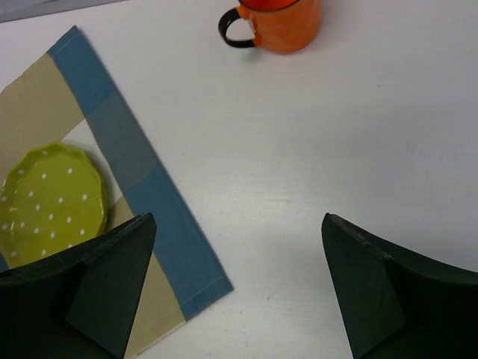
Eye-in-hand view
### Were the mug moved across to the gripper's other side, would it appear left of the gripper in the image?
yes

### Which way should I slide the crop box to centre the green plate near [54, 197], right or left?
left

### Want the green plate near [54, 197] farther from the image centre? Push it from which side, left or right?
right

